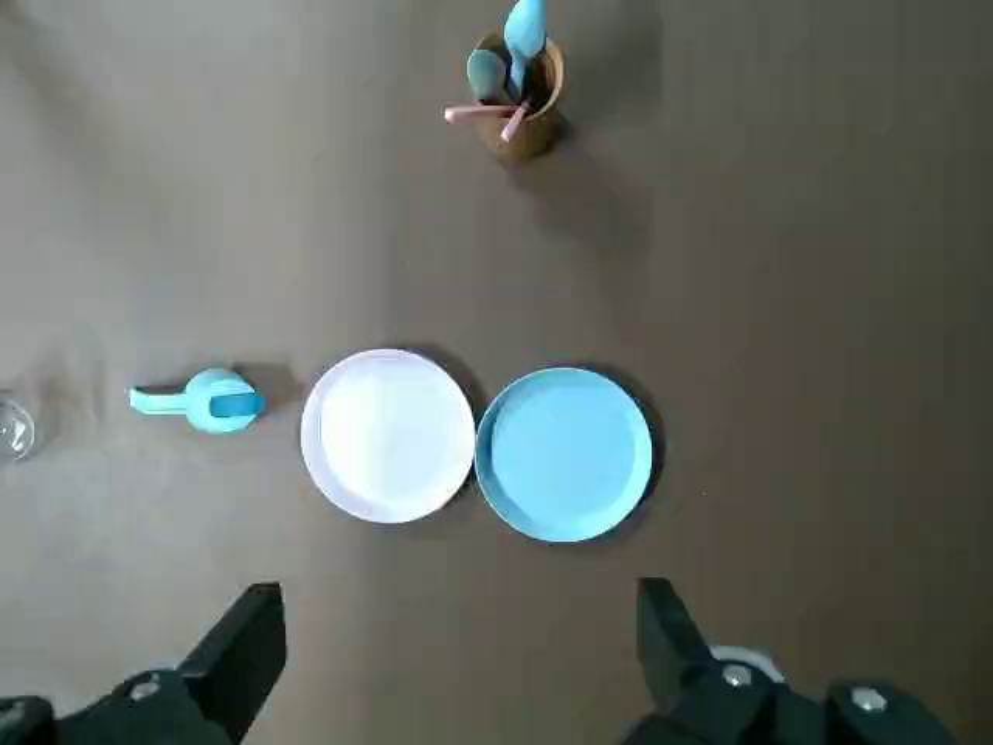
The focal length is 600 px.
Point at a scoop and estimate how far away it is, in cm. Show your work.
Location: (219, 402)
Edge pixels: (131, 400), (264, 400)
Size in pixels = 264 - 131 = 133 px
True size ≈ 13.6 cm
Depth = focal length × true size / size in pixels = 600 × 13.6 / 133 = 61.4 cm
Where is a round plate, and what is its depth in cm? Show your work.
Location: (388, 427)
Edge pixels: (301, 436), (474, 436)
Size in pixels = 474 - 301 = 173 px
True size ≈ 18.2 cm
Depth = focal length × true size / size in pixels = 600 × 18.2 / 173 = 63.1 cm
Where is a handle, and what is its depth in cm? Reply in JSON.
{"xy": [152, 404], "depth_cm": 59.9}
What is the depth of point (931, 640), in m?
0.641
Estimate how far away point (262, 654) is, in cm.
12.6
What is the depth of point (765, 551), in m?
0.640
